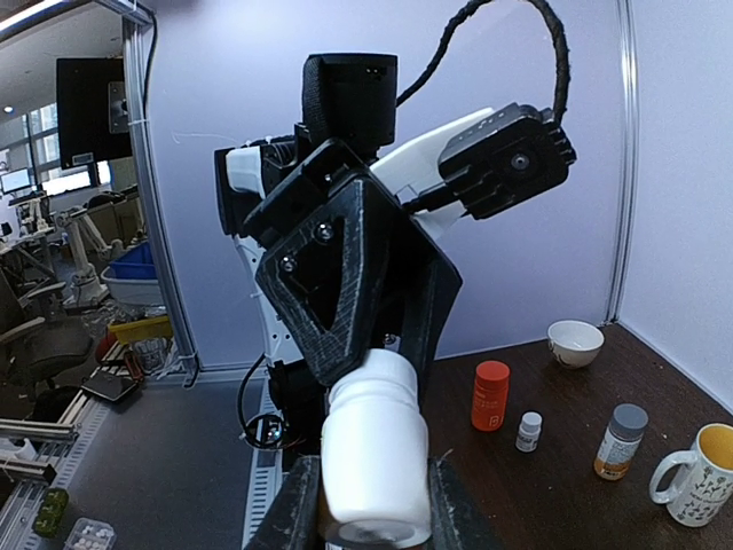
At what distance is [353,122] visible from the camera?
217mm

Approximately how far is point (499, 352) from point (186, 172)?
0.72m

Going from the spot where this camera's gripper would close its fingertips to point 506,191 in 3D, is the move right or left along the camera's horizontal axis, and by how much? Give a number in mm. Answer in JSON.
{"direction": "right", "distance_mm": 54}

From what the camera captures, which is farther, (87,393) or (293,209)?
(87,393)

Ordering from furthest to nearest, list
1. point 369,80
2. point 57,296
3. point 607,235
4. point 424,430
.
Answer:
point 57,296 → point 607,235 → point 369,80 → point 424,430

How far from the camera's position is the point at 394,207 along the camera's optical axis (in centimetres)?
15.9

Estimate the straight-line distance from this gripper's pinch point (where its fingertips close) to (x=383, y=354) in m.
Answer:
0.04

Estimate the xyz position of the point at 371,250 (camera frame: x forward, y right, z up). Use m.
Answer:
(0.133, 0.000, 0.007)

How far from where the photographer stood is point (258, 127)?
2.075 feet

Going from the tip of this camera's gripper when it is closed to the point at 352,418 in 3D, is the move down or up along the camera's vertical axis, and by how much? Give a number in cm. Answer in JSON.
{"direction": "up", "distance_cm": 1.9}

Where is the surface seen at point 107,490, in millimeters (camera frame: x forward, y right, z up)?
(446, -418, -345)

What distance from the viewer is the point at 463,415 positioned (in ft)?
2.01

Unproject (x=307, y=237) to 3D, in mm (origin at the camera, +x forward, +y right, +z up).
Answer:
(153, -26, 14)

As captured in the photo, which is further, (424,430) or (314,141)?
(314,141)

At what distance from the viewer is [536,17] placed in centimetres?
62.1

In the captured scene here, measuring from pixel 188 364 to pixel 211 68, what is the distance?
588 millimetres

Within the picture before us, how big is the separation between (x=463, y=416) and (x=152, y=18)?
0.89 meters

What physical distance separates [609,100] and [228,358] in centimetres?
101.2

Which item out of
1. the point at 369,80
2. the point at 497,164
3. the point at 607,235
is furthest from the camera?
the point at 607,235

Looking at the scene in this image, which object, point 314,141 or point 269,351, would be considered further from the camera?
point 269,351

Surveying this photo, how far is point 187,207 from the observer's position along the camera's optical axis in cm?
66.1

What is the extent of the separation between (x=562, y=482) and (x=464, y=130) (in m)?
0.51

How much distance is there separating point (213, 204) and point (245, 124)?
0.16 metres

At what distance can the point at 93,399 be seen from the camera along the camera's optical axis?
662 millimetres

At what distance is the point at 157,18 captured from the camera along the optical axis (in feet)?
1.73

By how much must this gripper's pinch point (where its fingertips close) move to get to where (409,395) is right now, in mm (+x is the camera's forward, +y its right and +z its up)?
(10, 8, 21)

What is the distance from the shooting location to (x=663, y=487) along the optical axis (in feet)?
1.26
